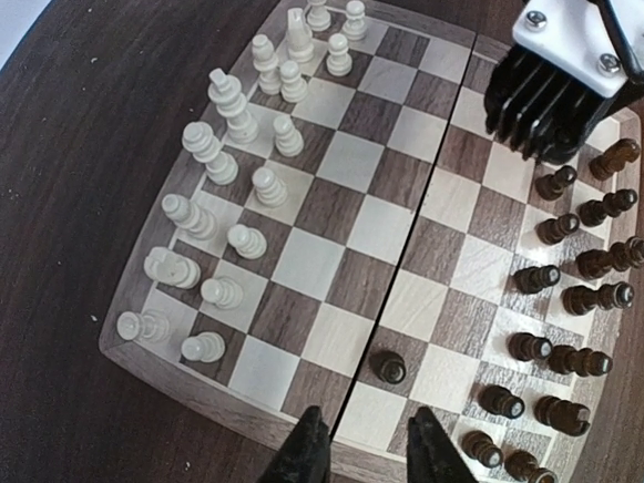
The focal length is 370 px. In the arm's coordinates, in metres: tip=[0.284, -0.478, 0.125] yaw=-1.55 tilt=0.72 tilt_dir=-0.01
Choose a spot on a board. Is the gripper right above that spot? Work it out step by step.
Board: pixel (400, 235)
Going straight down, the gripper lands at: (363, 385)
Error right in the picture ≈ 0.019 m
Error up in the picture ≈ 0.078 m
Picture right, in the arm's axes = (cos(yaw), sin(yaw)) = (cos(-1.55), sin(-1.55)) = (0.021, -1.000)
Picture up, in the arm's axes = (-sin(yaw), cos(yaw)) = (1.000, 0.021)
Move = error right × picture right + error up × picture up = 0.019 × (0.021, -1.000) + 0.078 × (1.000, 0.021) = (0.078, -0.017) m
Target = tip + move = (0.284, -0.478) + (0.078, -0.017) = (0.362, -0.495) m
Distance to move = √(0.078² + (-0.017)²) = 0.080 m
Lined up (within 0.02 m)? 0.080 ≥ 0.02, so no
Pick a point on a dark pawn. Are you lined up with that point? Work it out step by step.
Dark pawn: pixel (550, 186)
Going straight down, the gripper lands at: (363, 385)
Error right in the picture ≈ 0.106 m
Error up in the picture ≈ 0.105 m
Picture right, in the arm's axes = (cos(yaw), sin(yaw)) = (cos(-1.55), sin(-1.55)) = (0.021, -1.000)
Picture up, in the arm's axes = (-sin(yaw), cos(yaw)) = (1.000, 0.021)
Move = error right × picture right + error up × picture up = 0.106 × (0.021, -1.000) + 0.105 × (1.000, 0.021) = (0.107, -0.104) m
Target = tip + move = (0.284, -0.478) + (0.107, -0.104) = (0.391, -0.582) m
Distance to move = √(0.107² + (-0.104)²) = 0.149 m
Lined up (within 0.02 m)? 0.149 ≥ 0.02, so no
